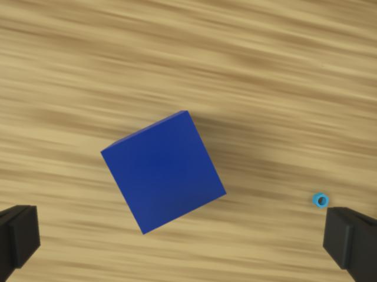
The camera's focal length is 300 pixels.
how about the surface at [74, 106], is it farther than 30cm from the camera Answer: no
how about the nut seen at [324, 200], is it farther than 10cm from the camera Answer: yes
how about the cube seen at [163, 171], is it farther than 11cm from the camera Answer: yes
how about the surface at [343, 91], is it farther than 50cm from the camera Answer: no
